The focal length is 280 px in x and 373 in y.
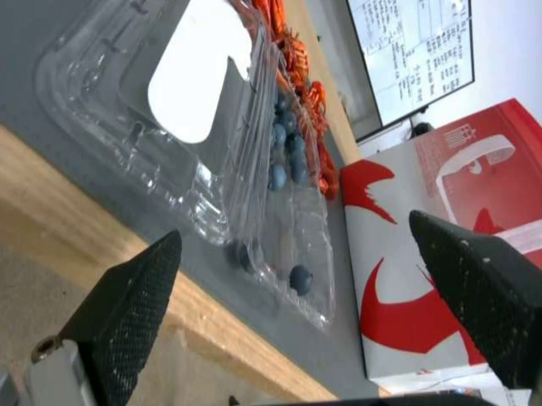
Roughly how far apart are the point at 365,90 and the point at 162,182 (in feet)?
10.636

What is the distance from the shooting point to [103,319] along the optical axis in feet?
0.234

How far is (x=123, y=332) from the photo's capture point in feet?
0.247

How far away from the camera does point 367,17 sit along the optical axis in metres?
2.282

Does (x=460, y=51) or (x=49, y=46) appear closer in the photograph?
(x=49, y=46)

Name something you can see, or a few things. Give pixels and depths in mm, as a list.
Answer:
- lid (169, 95): 136 mm

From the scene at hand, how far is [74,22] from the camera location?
4.89 inches

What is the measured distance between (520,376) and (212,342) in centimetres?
13.4

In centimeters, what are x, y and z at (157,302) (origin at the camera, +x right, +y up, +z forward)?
(-4.0, -2.6, 9.6)

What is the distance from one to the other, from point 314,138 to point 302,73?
3.46 inches

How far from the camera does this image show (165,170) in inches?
6.02

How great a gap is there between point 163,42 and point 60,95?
0.079m

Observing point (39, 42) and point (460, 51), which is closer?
point (39, 42)

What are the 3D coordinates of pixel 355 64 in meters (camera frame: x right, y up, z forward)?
(0.897, 1.117, 2.862)

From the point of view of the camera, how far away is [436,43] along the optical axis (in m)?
2.389

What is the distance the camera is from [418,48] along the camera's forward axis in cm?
241.5

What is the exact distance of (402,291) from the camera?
401 millimetres
